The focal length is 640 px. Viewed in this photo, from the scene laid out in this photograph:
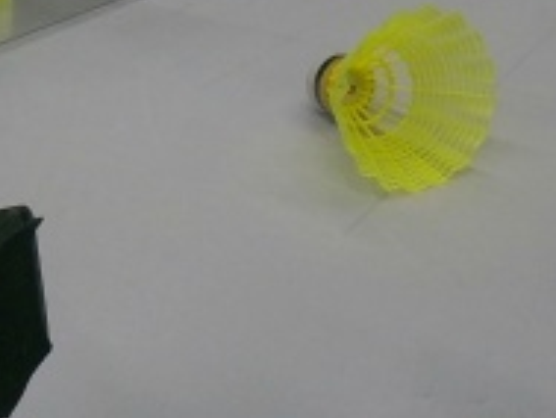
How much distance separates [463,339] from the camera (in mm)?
179

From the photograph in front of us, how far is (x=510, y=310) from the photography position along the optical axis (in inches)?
7.40

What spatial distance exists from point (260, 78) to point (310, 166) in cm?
8.5

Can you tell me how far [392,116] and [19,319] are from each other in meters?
0.20

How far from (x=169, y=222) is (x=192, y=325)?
52 mm

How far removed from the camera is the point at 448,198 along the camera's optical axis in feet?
0.77

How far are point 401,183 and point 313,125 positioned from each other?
0.06 m

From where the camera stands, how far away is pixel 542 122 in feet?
0.90

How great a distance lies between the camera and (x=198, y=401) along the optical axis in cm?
16.6

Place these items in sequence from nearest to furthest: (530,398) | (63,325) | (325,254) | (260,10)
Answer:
(530,398), (63,325), (325,254), (260,10)

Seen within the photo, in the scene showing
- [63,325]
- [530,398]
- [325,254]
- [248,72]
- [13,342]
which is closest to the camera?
[13,342]

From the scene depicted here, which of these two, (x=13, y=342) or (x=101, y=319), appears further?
(x=101, y=319)

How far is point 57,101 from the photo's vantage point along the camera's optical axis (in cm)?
31.0

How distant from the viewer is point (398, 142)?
0.25 meters

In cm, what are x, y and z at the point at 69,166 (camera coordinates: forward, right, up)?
(26.2, -8.5, 1.7)

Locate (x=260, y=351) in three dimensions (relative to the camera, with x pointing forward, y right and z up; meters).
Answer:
(0.179, -0.005, -0.040)

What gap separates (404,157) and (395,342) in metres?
0.09

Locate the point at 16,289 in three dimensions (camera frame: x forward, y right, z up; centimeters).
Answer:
(8.6, -3.5, -1.1)

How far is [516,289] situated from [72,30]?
305mm

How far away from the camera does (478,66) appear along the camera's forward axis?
235mm

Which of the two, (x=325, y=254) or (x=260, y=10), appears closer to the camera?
(x=325, y=254)

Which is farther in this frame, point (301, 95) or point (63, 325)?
point (301, 95)

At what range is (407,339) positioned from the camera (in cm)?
18.0
